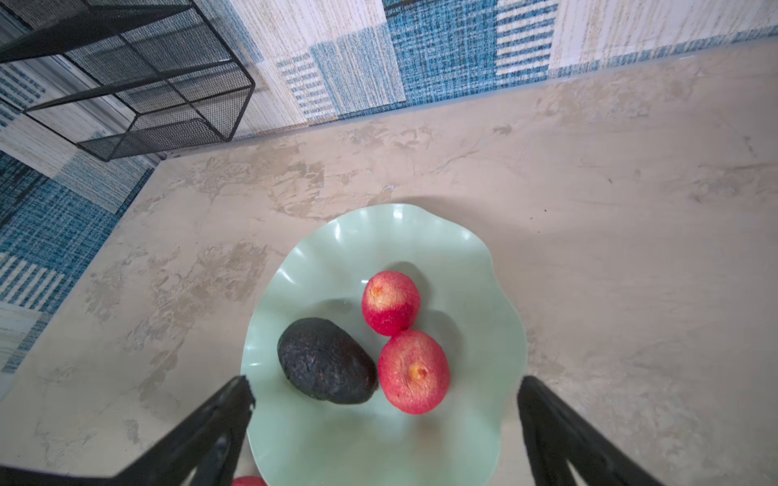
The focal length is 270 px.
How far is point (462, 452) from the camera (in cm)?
17.6
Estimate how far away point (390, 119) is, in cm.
43.4
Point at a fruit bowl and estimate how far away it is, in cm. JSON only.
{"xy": [317, 442], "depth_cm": 21.3}
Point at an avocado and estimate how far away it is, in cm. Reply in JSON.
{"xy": [328, 367], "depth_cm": 21.7}
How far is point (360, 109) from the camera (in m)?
0.490
